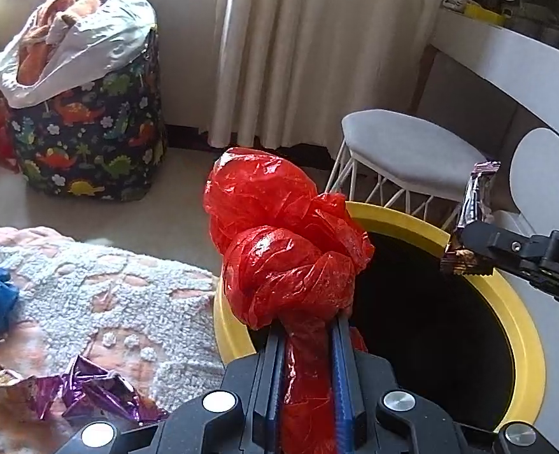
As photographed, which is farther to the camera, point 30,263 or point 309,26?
point 309,26

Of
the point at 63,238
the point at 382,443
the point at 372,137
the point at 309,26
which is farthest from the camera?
the point at 309,26

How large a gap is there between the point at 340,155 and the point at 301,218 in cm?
77.3

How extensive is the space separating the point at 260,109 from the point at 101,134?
52.4 cm

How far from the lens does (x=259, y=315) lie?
0.356ft

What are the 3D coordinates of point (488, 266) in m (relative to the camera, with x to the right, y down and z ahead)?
(0.120, 0.022, 0.202)

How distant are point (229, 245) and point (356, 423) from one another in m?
0.07

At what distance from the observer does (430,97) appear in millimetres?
1256

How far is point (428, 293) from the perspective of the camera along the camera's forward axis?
37.3 centimetres

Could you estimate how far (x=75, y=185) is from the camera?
1067 millimetres

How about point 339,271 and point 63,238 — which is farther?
point 63,238

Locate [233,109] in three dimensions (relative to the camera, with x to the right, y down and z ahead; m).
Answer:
(-0.149, -0.375, 1.208)

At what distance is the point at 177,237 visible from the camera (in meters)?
1.09

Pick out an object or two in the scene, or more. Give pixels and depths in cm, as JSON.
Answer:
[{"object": "knotted red plastic bag", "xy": [285, 249], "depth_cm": 11.6}]

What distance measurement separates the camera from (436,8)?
104.0cm

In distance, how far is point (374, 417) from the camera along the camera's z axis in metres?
0.07

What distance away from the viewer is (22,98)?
0.81 metres

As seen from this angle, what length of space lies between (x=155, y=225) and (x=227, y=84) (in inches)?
18.81
